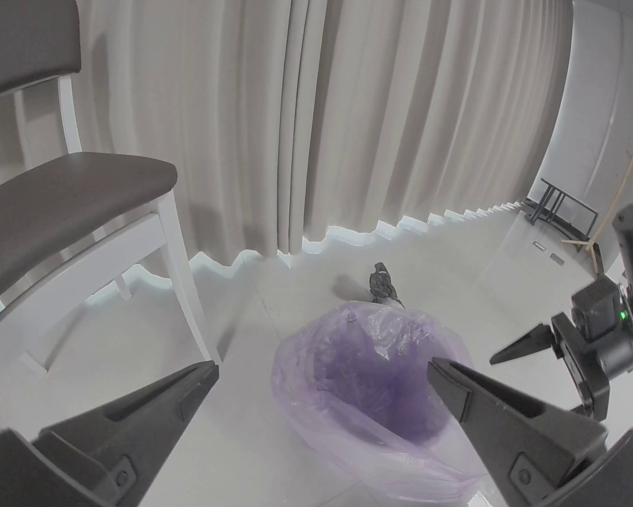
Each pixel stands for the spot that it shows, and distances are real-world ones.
* **pixel column 329, row 296 → pixel column 450, row 341 length:** 16.5 inches
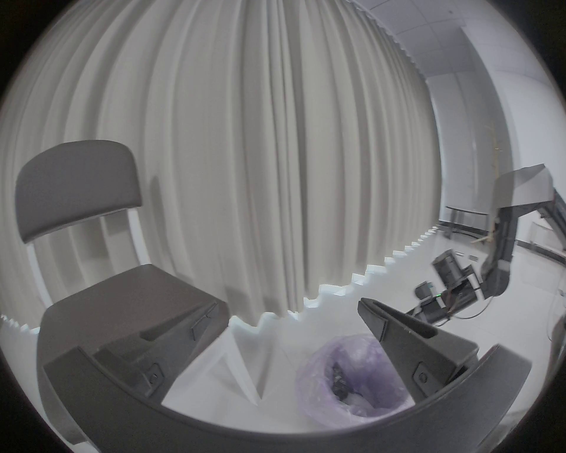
* **pixel column 315, row 323 → pixel column 363, row 357 length:** 14.9 inches
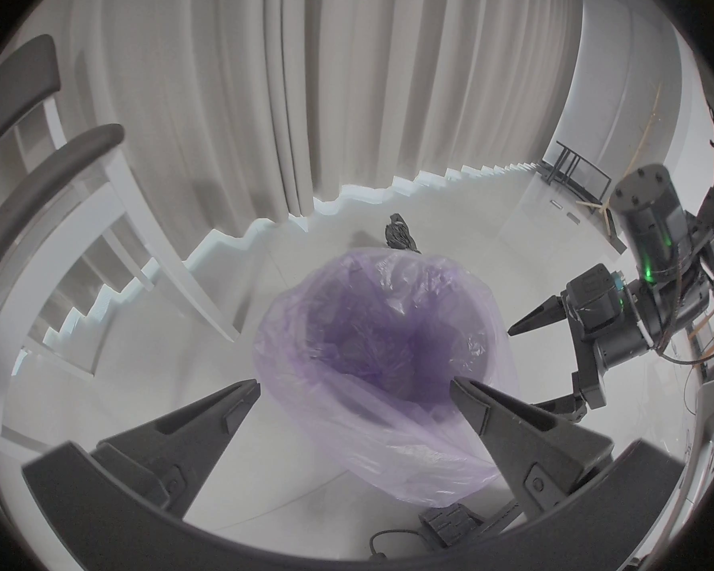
* **pixel column 277, row 385 → pixel column 420, row 166 length:** 40.3 inches
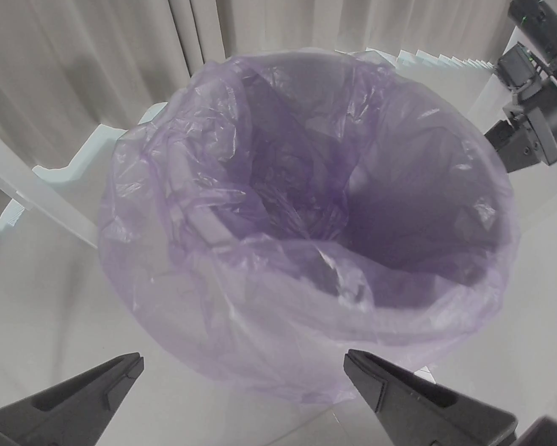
* **pixel column 84, row 366 → pixel column 188, row 402 length:** 7.4 inches
